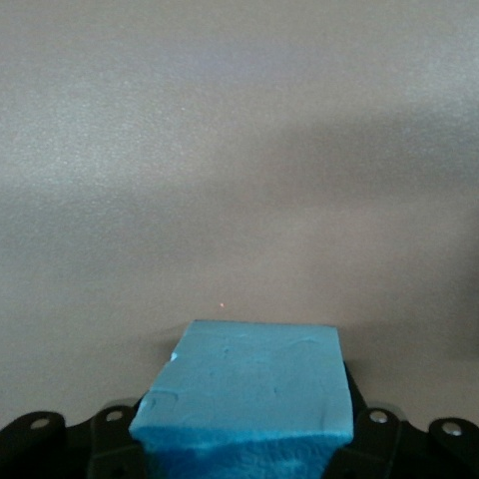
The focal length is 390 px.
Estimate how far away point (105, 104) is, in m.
0.138
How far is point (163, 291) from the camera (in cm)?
15.4
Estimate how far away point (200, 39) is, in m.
0.132
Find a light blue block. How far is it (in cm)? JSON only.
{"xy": [248, 399], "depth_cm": 10.7}
